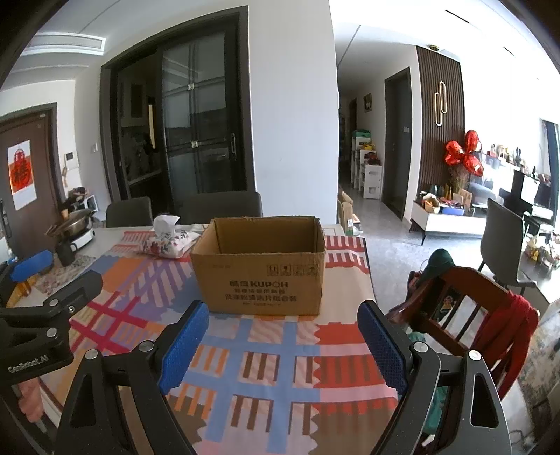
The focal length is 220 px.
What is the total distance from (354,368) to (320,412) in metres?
0.094

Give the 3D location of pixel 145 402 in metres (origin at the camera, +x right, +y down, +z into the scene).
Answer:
(-0.043, 0.050, 0.042)

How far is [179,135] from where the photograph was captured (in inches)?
57.58

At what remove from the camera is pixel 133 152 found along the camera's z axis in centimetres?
232.0

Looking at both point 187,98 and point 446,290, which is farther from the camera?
point 187,98

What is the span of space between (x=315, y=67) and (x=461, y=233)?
229.2 cm

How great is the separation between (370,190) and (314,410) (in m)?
3.679

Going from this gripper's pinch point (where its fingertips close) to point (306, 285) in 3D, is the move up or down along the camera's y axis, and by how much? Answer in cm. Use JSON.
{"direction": "down", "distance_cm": 3.8}

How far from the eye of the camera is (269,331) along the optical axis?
373 millimetres

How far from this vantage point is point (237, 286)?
370 mm

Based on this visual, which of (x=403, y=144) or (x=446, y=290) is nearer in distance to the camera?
(x=446, y=290)

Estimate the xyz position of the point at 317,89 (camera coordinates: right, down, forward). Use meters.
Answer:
(0.230, -1.004, 1.160)

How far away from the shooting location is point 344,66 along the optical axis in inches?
110.41

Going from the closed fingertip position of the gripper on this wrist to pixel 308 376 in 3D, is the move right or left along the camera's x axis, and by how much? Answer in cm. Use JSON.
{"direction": "right", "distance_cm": 3.7}

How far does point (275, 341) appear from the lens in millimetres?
353

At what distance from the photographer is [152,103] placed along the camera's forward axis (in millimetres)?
2644

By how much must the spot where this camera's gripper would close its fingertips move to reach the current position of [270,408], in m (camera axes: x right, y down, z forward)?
(-0.020, 0.202, 0.109)

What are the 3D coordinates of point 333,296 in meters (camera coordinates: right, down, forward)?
(0.109, 0.120, 0.446)

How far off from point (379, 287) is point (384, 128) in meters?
2.763

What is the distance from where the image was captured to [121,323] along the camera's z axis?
14.19 inches

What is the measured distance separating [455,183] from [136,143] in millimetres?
4256

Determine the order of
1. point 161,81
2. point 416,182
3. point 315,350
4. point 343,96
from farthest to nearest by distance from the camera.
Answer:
point 343,96
point 416,182
point 161,81
point 315,350

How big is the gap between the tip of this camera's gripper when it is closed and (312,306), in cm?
27.7

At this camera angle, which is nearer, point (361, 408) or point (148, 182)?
point (361, 408)

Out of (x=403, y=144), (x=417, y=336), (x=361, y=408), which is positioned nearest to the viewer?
(x=361, y=408)

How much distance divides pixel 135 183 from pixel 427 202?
320.1cm

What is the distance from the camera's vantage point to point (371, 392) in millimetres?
246
